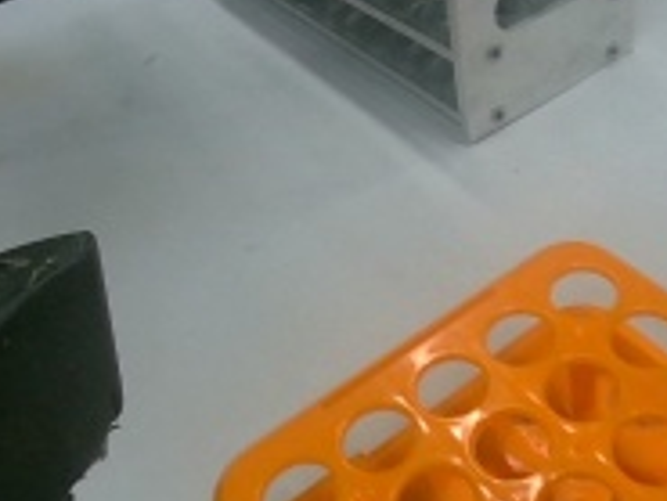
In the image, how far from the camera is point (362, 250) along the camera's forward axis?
0.306m

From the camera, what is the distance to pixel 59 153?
40.6 centimetres

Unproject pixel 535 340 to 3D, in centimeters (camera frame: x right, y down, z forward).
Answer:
(5.3, 2.4, 20.0)

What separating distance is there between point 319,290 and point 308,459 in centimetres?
11.4

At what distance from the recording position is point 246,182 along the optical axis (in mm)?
355

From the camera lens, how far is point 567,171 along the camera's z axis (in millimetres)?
312

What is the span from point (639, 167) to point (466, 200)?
7.1cm

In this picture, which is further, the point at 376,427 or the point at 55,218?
the point at 55,218

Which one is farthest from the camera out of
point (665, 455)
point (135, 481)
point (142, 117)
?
point (142, 117)

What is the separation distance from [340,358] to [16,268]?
194 millimetres

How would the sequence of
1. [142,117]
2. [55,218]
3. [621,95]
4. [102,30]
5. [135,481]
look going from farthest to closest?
[102,30], [142,117], [55,218], [621,95], [135,481]

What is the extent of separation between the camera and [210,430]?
26.2 cm

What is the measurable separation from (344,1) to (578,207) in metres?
0.169

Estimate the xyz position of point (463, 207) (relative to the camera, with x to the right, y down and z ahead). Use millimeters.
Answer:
(53, -17, 311)

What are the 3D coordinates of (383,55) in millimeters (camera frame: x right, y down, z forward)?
(25, -94, 380)

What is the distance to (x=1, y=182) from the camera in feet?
1.305

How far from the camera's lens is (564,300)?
214mm

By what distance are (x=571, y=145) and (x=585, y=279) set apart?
0.117m

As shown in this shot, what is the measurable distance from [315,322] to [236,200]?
0.279 feet

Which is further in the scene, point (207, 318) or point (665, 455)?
point (207, 318)

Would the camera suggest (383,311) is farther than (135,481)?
Yes

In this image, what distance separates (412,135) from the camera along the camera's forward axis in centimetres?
35.3

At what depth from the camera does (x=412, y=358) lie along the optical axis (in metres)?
0.200
